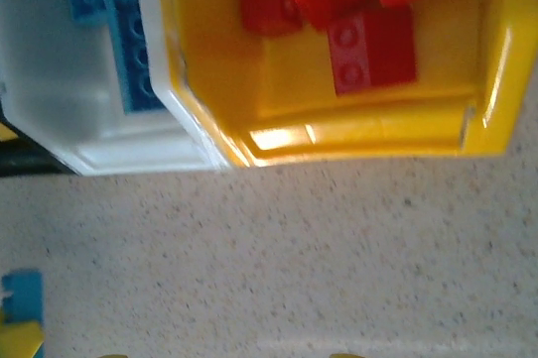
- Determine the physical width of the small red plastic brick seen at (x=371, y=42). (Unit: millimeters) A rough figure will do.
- About 36 millimeters
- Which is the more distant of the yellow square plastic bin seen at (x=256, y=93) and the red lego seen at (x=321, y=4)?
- The yellow square plastic bin
